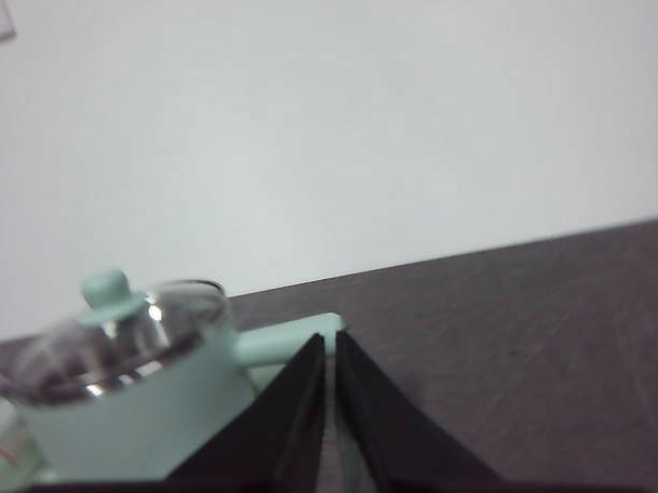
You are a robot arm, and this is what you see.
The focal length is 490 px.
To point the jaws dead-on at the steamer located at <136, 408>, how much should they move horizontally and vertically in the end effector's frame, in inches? It's 4.7 in to the left and 5.5 in down in the gripper's frame.
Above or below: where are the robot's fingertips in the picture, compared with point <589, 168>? The robot's fingertips appear below point <589, 168> in the picture.
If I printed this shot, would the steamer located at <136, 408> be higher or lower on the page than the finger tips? The steamer located at <136, 408> is lower in the shot.
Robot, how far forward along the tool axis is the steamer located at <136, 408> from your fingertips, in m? Approximately 0.141 m.
